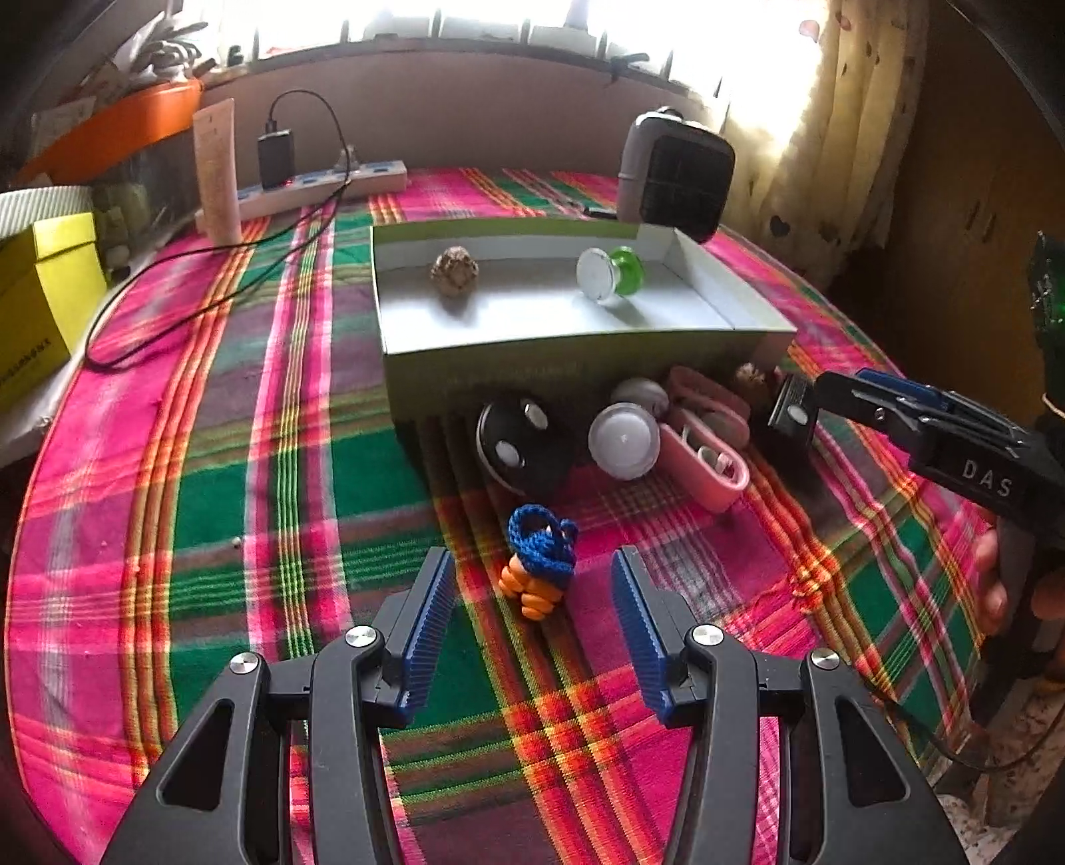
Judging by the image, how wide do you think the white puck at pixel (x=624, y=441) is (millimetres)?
It measures about 29 mm.
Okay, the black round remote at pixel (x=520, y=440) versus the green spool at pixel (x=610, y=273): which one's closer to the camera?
The black round remote sits closer.
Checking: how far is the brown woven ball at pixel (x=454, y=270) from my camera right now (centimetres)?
Estimated at 21.1 cm.
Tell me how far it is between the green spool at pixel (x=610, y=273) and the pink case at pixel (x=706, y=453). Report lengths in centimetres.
Straight line: 13.2 cm.
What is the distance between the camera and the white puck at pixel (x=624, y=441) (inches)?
Somewhere near 5.9 in.
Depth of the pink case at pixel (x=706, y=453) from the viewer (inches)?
6.5 in.
